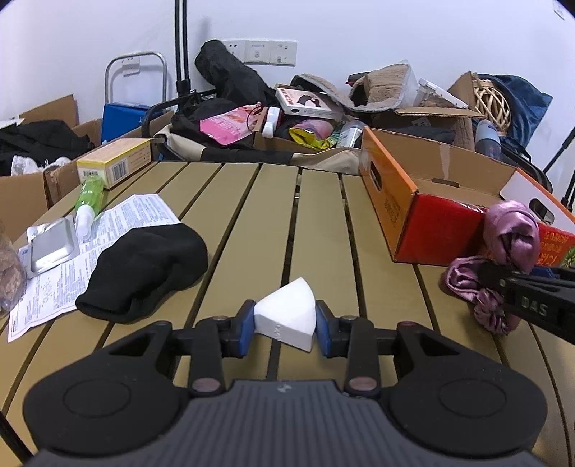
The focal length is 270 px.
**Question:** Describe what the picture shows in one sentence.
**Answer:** A gripper holds a small white object over a slatted wooden table, with a black cloth item, a printed sheet, a green and white bottle, a red-sided box and a pile of assorted clutter around it.

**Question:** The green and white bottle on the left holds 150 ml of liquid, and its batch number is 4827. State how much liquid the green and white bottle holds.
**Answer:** The green and white bottle holds 150 ml of liquid.

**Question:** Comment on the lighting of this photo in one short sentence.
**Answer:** The scene is evenly and brightly lit, with only soft shadows.

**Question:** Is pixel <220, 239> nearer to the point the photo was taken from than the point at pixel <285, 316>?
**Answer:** Nope.

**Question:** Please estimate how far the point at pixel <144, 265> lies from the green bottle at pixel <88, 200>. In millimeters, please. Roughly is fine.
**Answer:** Approximately 162 millimetres.

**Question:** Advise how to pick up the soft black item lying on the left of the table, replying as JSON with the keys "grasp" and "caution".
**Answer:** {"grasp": "pinch a raised fold of the fabric from above", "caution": "avoid catching the printed sheet beside it"}

